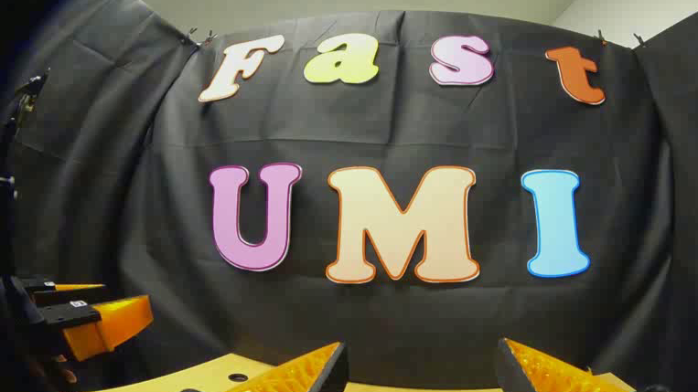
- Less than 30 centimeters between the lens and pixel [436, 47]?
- no
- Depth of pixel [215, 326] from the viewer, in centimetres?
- 65.8 centimeters
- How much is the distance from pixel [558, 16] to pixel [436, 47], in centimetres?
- 135.4 centimeters
